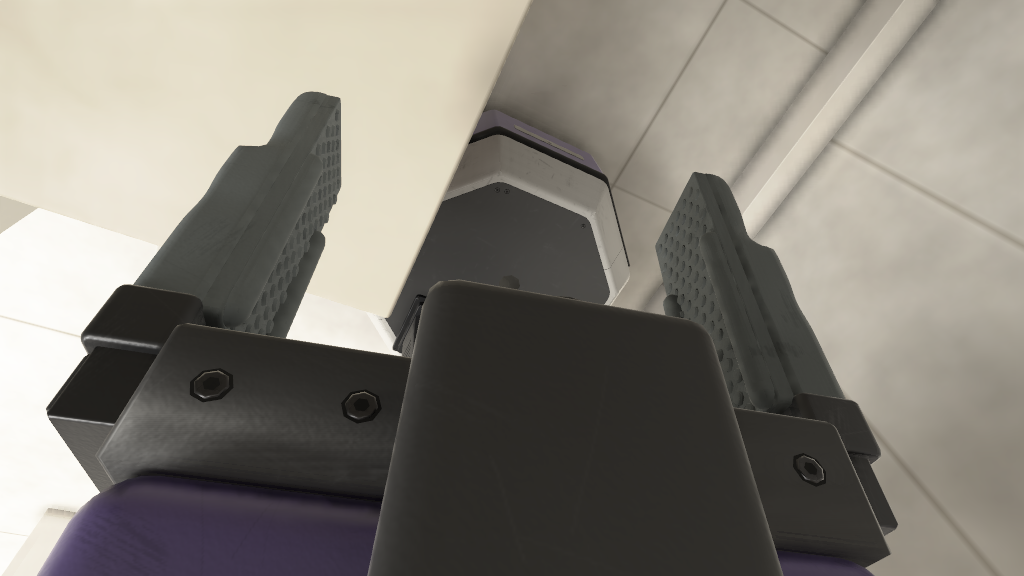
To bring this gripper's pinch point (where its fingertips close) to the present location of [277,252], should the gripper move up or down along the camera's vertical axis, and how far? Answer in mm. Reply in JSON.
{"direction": "down", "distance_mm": 24}

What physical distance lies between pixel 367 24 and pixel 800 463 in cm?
17.4

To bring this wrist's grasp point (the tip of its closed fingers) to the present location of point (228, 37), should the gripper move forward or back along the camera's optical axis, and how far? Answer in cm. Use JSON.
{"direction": "forward", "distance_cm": 2.2}

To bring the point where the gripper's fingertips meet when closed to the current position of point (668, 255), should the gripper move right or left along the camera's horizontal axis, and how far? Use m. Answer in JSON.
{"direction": "right", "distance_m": 0.044}

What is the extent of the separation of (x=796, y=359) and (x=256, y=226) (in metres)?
0.104

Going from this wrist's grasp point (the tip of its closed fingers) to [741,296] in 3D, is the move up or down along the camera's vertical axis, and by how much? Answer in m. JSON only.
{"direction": "down", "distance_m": 0.033}

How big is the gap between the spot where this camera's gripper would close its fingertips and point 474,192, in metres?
0.724

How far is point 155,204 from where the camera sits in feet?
0.671

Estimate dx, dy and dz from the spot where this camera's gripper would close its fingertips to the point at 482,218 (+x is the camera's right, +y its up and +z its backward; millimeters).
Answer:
(-48, 82, -738)

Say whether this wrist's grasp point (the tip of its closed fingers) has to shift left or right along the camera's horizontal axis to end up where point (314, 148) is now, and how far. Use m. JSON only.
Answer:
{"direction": "left", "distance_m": 0.045}

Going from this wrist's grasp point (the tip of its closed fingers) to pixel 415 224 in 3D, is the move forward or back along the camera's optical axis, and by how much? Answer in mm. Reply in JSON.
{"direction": "forward", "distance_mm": 64}

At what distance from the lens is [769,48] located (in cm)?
103.5

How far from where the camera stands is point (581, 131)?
1.086m

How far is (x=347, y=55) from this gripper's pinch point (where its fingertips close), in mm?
77

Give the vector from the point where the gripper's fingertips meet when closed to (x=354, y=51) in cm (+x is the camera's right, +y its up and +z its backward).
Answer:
(-5.3, 4.8, -2.8)

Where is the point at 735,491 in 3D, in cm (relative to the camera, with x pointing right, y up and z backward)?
(1.9, -1.7, -4.6)

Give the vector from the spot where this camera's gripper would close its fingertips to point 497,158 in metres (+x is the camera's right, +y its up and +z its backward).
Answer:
(-0.023, 0.173, -0.712)

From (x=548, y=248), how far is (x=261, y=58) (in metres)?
0.768

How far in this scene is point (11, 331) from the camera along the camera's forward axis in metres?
1.205

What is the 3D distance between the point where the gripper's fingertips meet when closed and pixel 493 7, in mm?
66
